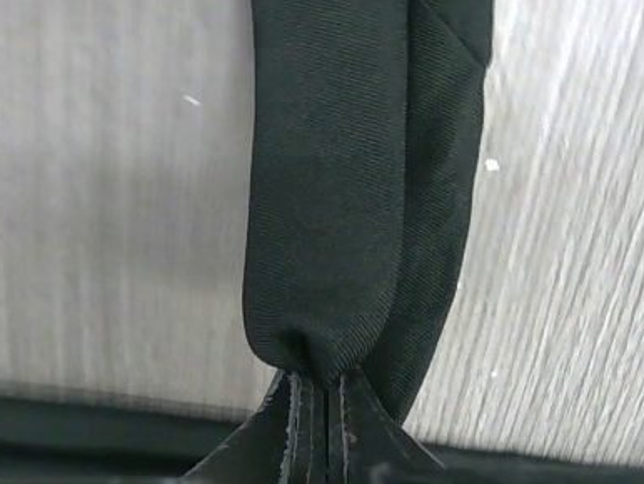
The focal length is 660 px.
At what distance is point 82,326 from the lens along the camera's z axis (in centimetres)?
18.7

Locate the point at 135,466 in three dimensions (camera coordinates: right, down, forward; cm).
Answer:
(-5.5, 6.7, 19.2)

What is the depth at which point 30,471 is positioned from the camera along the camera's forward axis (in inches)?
7.43

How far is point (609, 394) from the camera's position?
19.7cm

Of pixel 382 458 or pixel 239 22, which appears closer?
pixel 382 458

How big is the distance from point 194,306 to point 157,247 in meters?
0.020

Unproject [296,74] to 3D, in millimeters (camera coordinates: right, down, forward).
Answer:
(-6, -39, 156)

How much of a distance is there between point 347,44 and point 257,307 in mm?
70

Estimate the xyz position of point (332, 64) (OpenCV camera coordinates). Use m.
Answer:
(0.003, -0.041, 0.156)

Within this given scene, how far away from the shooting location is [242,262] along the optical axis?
0.181m

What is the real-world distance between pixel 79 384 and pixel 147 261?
4.6cm

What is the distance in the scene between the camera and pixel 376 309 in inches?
6.77

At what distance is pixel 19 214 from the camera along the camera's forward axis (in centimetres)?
17.6

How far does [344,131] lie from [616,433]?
0.130m

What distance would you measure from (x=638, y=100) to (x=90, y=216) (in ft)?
0.478

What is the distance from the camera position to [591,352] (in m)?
0.192

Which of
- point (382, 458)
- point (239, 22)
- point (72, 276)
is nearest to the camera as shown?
point (382, 458)

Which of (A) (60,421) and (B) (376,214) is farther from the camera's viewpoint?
(A) (60,421)

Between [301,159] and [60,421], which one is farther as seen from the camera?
[60,421]

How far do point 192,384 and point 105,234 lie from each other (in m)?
0.051

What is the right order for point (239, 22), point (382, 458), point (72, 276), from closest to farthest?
point (382, 458) → point (239, 22) → point (72, 276)

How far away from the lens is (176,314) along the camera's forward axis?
18.6 centimetres

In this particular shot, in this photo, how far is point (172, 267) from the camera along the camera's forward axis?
182 mm
